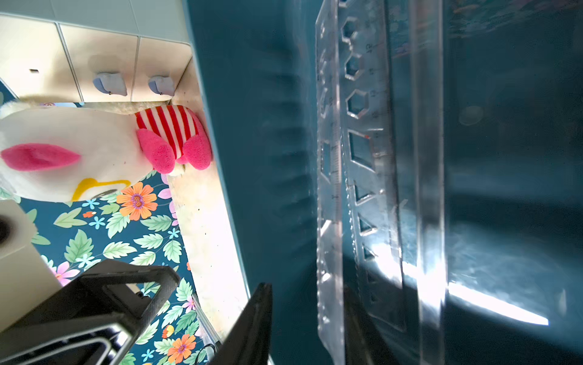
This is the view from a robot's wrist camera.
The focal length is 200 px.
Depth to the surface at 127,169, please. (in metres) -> Approximately 0.219 m
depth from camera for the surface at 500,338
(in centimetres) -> Approximately 9.3 cm
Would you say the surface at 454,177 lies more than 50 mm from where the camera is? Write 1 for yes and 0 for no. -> 1
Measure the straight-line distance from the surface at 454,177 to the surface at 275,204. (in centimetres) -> Approximately 9.6 cm
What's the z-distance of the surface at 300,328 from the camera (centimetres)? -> Approximately 14.3 cm
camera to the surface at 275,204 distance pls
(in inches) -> Approximately 5.2 in
